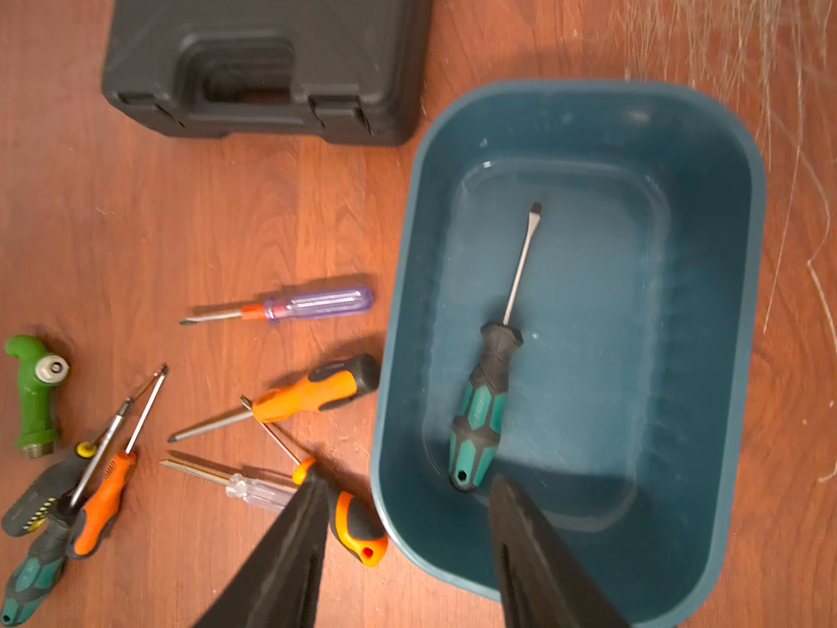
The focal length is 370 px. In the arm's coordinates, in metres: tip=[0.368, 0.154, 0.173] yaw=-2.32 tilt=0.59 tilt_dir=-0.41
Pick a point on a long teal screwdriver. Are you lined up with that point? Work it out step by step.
Long teal screwdriver: at (479, 421)
Spot straight below the gripper: (466, 405)
Error right in the image ≈ 0.007 m
Error up in the image ≈ -0.008 m
Image right, in the arm's axes = (cos(yaw), sin(yaw)) = (cos(-2.32), sin(-2.32)) = (-0.681, -0.732)
Image up, in the arm's axes = (-sin(yaw), cos(yaw)) = (0.732, -0.681)
Move = error right × image right + error up × image up = 0.007 × (-0.681, -0.732) + (-0.008) × (0.732, -0.681) = (-0.011, 0.000) m
New position = tip + move = (0.368, 0.154) + (-0.011, 0.000) = (0.357, 0.154) m
Length of the move = √((-0.011)² + 0.000²) = 0.011 m
Lined up (within 0.02 m)? 0.011 < 0.02, so yes
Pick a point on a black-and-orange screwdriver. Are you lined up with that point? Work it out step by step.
Black-and-orange screwdriver: at (358, 530)
Spot straight below the gripper: (466, 405)
Error right in the image ≈ -0.070 m
Error up in the image ≈ -0.077 m
Image right, in the arm's axes = (cos(yaw), sin(yaw)) = (cos(-2.32), sin(-2.32)) = (-0.681, -0.732)
Image up, in the arm's axes = (-sin(yaw), cos(yaw)) = (0.732, -0.681)
Move = error right × image right + error up × image up = -0.070 × (-0.681, -0.732) + (-0.077) × (0.732, -0.681) = (-0.009, 0.104) m
New position = tip + move = (0.368, 0.154) + (-0.009, 0.104) = (0.359, 0.258) m
Length of the move = √((-0.009)² + 0.104²) = 0.104 m
Lined up (within 0.02 m)? 0.104 ≥ 0.02, so no
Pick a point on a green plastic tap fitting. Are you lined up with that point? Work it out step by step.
Green plastic tap fitting: at (44, 369)
Spot straight below the gripper: (466, 405)
Error right in the image ≈ -0.359 m
Error up in the image ≈ 0.010 m
Image right, in the arm's axes = (cos(yaw), sin(yaw)) = (cos(-2.32), sin(-2.32)) = (-0.681, -0.732)
Image up, in the arm's axes = (-sin(yaw), cos(yaw)) = (0.732, -0.681)
Move = error right × image right + error up × image up = -0.359 × (-0.681, -0.732) + 0.010 × (0.732, -0.681) = (0.252, 0.256) m
New position = tip + move = (0.368, 0.154) + (0.252, 0.256) = (0.620, 0.410) m
Length of the move = √(0.252² + 0.256²) = 0.359 m
Lined up (within 0.02 m)? 0.359 ≥ 0.02, so no
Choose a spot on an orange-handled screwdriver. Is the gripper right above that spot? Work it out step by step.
Orange-handled screwdriver: at (95, 519)
Spot straight below the gripper: (466, 405)
Error right in the image ≈ -0.299 m
Error up in the image ≈ -0.101 m
Image right, in the arm's axes = (cos(yaw), sin(yaw)) = (cos(-2.32), sin(-2.32)) = (-0.681, -0.732)
Image up, in the arm's axes = (-sin(yaw), cos(yaw)) = (0.732, -0.681)
Move = error right × image right + error up × image up = -0.299 × (-0.681, -0.732) + (-0.101) × (0.732, -0.681) = (0.130, 0.288) m
New position = tip + move = (0.368, 0.154) + (0.130, 0.288) = (0.498, 0.442) m
Length of the move = √(0.130² + 0.288²) = 0.316 m
Lined up (within 0.02 m)? 0.316 ≥ 0.02, so no
